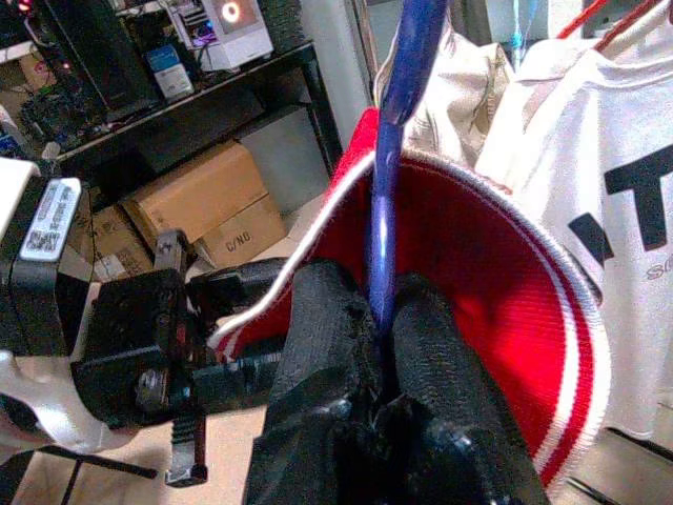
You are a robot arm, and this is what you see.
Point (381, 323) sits 7.4 cm from the camera.
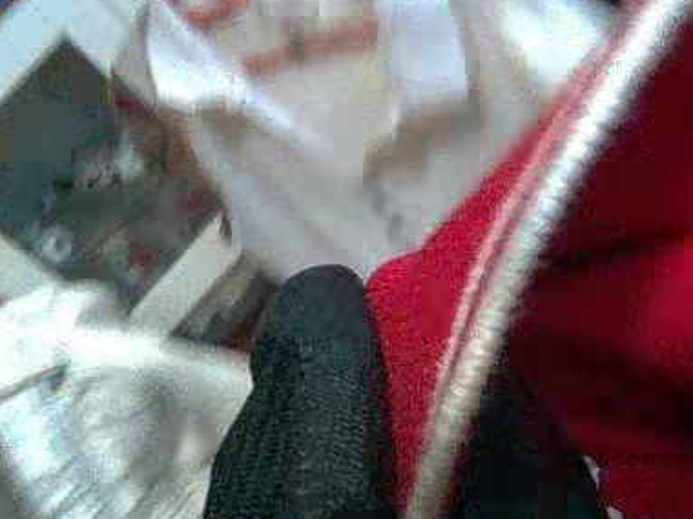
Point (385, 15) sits 44.1 cm from the camera.
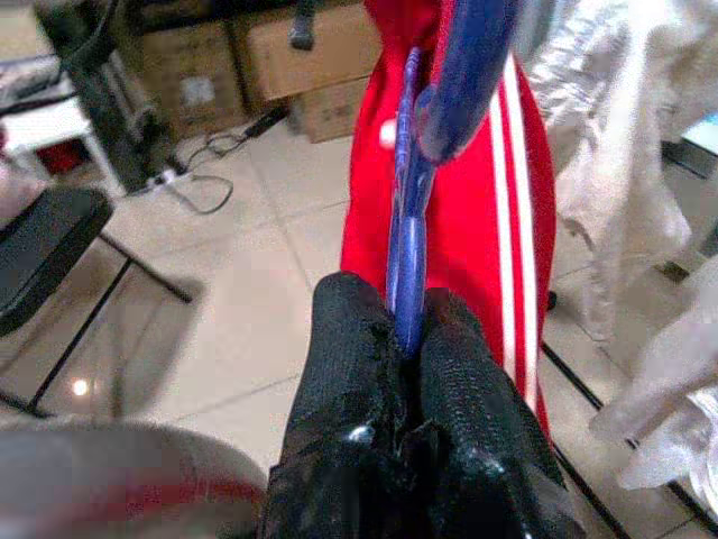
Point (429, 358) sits 6.9 cm from the camera.
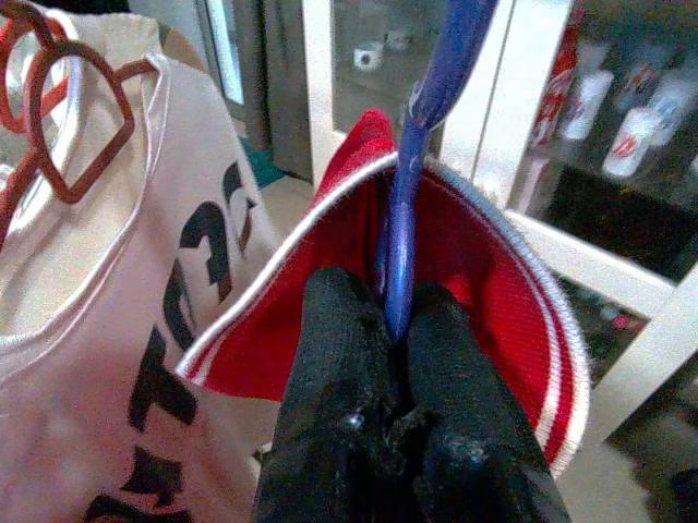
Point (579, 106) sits 60.8 cm from the camera.
